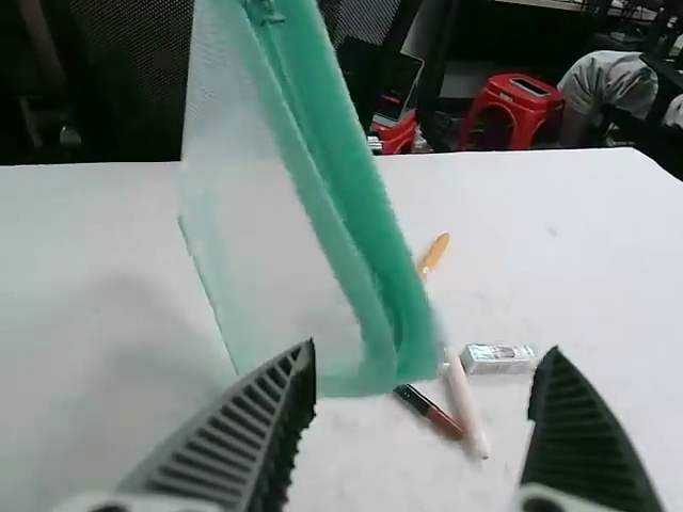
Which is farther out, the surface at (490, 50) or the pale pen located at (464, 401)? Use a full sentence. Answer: Between the pale pen located at (464, 401) and the surface at (490, 50), the one that lies farther from the camera is the surface at (490, 50).
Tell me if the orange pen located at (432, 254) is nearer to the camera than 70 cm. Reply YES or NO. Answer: YES
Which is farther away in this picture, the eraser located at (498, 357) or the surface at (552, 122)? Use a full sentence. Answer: Comparing the eraser located at (498, 357) with the surface at (552, 122), the object at greater depth is the surface at (552, 122).
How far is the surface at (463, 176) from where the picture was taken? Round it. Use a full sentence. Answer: The photo places the surface at (463, 176) at a depth of 59 cm.
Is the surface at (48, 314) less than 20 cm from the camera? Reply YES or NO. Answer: NO
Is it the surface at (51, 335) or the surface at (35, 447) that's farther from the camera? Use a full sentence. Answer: Comparing how far the surface at (51, 335) and the surface at (35, 447) are from the camera, the farther is the surface at (51, 335).
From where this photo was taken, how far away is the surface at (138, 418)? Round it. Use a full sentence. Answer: In camera coordinates, the surface at (138, 418) has a depth of 28 cm.
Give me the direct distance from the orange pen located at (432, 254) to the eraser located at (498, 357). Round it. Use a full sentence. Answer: A straight line from the orange pen located at (432, 254) to the eraser located at (498, 357) would be 12 cm long.
